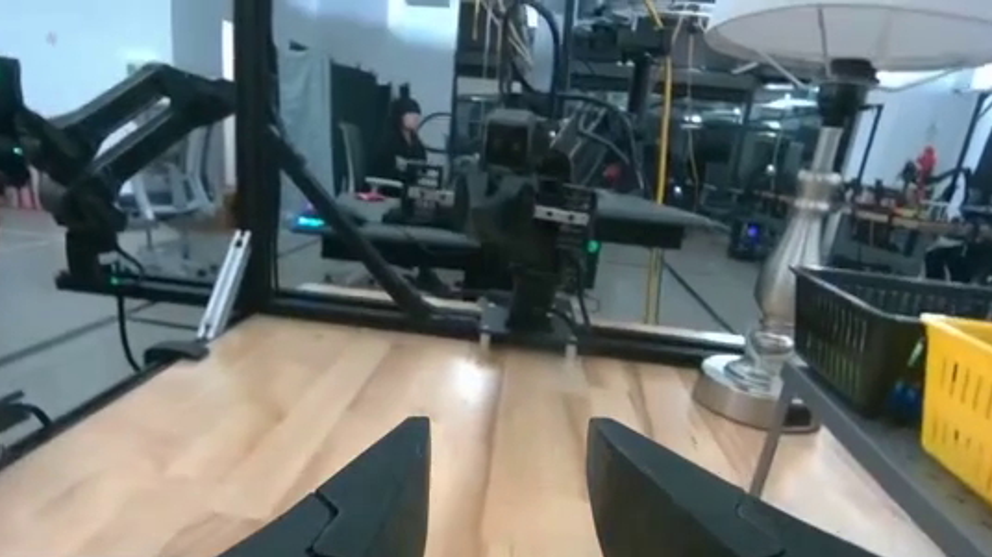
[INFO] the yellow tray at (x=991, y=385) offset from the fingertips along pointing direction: 99 millimetres.
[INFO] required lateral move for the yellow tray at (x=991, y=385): Right.
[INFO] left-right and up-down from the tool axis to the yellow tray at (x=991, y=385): 180 millimetres right; 36 millimetres down.
